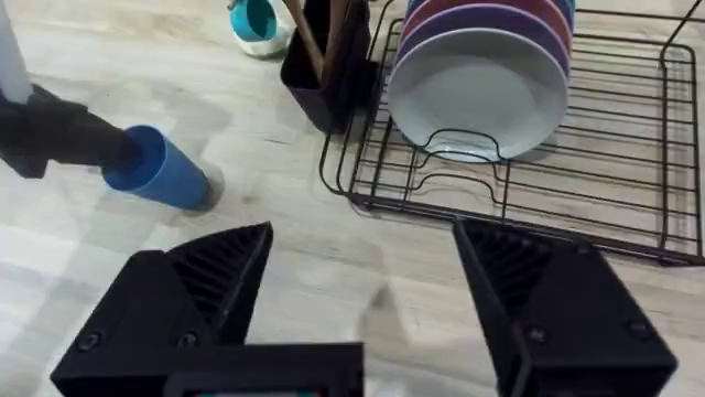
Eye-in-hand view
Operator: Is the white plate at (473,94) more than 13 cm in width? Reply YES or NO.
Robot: YES
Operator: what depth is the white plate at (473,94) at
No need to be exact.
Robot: About 42 cm.
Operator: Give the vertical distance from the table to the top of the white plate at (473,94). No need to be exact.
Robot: Its top is 16 cm up.
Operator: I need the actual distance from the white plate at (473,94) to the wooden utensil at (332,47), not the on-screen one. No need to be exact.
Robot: Just about 15 cm.
